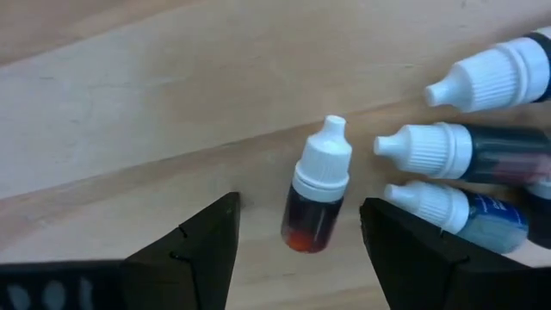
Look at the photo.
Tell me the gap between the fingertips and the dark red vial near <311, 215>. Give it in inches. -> About 0.6 in
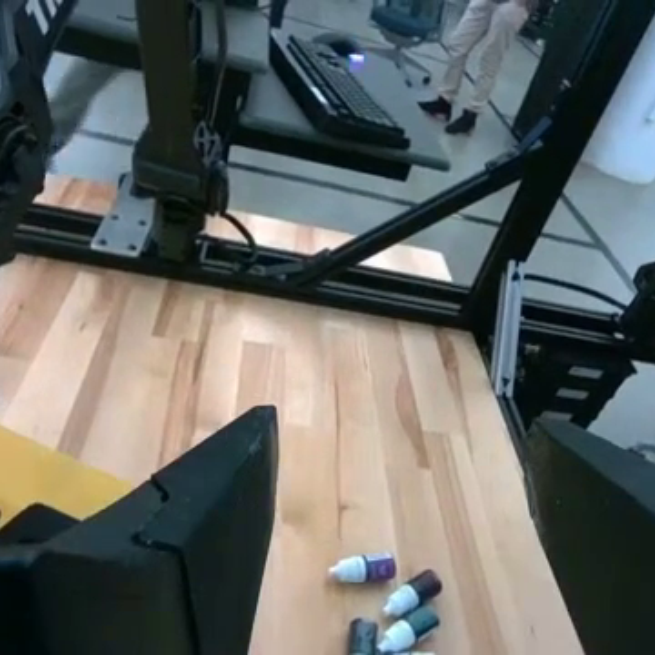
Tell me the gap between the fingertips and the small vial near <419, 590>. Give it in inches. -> About 13.8 in
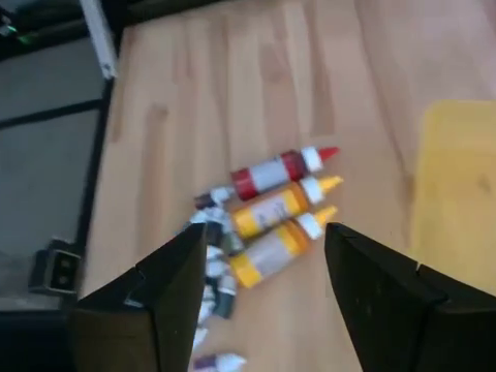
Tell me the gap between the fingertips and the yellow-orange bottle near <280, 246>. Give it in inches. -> About 8.6 in
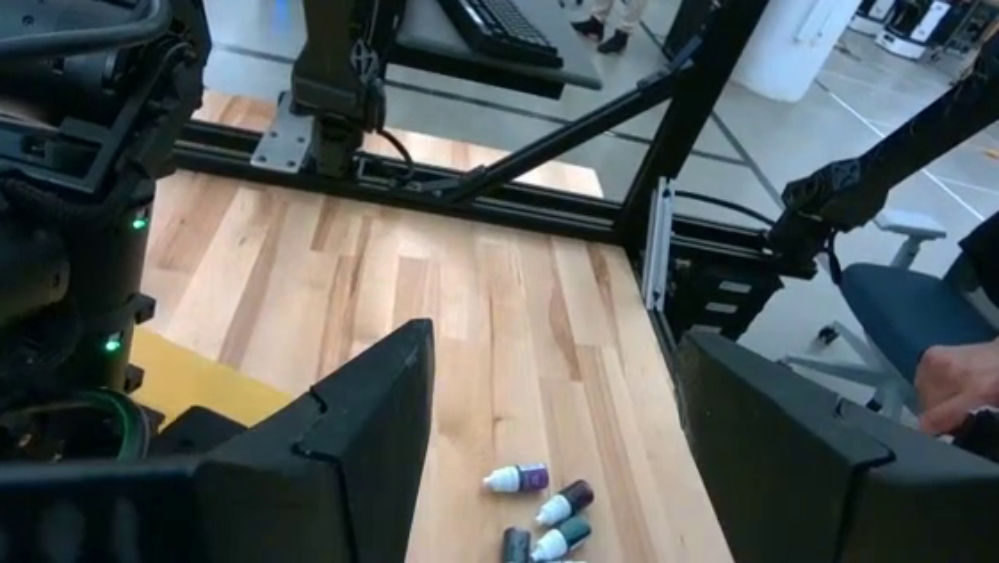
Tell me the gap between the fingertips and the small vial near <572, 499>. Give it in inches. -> About 13.8 in
